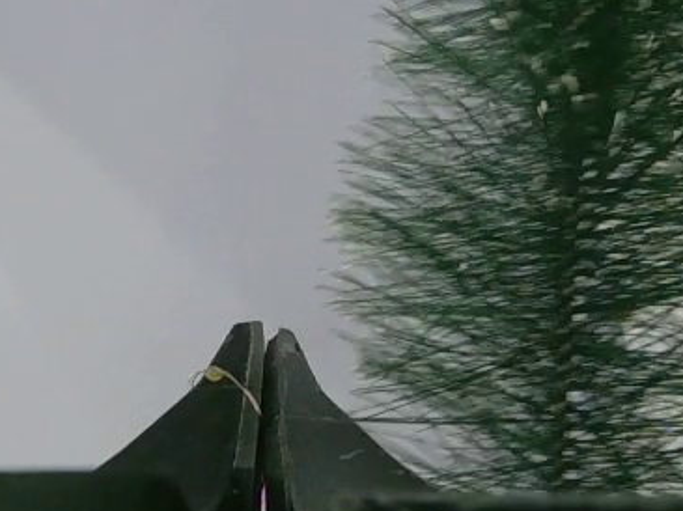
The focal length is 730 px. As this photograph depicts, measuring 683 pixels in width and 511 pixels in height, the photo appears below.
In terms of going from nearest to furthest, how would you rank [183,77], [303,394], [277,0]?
[303,394] < [183,77] < [277,0]

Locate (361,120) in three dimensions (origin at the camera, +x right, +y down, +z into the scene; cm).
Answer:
(2.1, -15.8, 86.1)

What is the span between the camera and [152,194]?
768mm

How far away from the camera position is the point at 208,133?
803 millimetres

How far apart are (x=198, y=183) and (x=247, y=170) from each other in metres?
0.057

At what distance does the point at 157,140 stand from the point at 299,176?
16.2 cm

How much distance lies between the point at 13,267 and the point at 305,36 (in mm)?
430

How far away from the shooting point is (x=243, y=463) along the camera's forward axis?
0.082m

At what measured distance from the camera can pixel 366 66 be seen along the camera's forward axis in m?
0.884

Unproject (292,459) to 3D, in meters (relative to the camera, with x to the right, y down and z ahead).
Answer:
(-0.006, 0.023, 0.083)

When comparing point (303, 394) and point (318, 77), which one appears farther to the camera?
point (318, 77)

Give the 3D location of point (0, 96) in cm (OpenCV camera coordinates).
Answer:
(-36.4, -17.1, 74.2)

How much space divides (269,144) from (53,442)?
39.2 centimetres

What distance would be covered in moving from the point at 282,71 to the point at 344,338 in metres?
0.318

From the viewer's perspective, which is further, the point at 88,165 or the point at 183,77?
the point at 183,77

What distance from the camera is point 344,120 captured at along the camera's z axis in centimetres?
85.5

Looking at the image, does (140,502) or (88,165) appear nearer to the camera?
(140,502)

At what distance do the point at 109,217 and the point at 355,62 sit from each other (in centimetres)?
34.9

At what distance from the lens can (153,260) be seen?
29.57 inches

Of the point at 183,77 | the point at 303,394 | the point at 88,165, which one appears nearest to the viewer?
the point at 303,394

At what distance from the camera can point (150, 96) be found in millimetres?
793

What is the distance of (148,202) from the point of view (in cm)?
76.4

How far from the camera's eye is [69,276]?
0.722 metres
